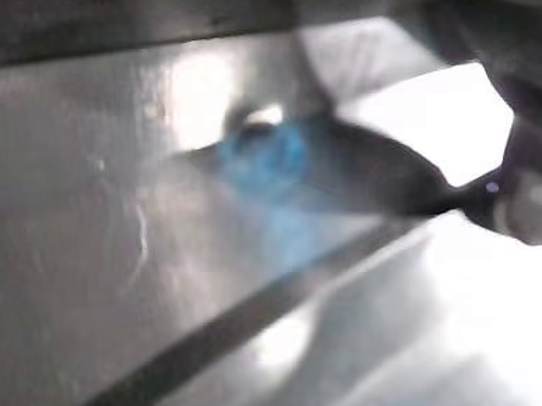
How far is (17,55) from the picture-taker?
0.07 m

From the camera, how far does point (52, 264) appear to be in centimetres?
7.8

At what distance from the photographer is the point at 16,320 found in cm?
7.8

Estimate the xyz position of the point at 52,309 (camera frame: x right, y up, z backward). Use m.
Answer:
(-0.039, -0.019, -0.080)

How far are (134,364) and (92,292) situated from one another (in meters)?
0.02

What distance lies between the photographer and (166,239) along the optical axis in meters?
0.08

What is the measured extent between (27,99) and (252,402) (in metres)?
0.08

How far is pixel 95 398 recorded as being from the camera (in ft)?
0.28

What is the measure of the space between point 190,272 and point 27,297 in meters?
0.03

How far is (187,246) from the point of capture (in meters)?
0.09

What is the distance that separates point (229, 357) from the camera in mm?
94

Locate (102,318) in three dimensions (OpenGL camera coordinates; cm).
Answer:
(-3.1, -2.1, -8.3)

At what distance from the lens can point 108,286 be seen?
82 millimetres

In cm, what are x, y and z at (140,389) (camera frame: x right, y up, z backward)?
(-2.6, -3.7, -8.9)

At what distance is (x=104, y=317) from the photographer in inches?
3.27
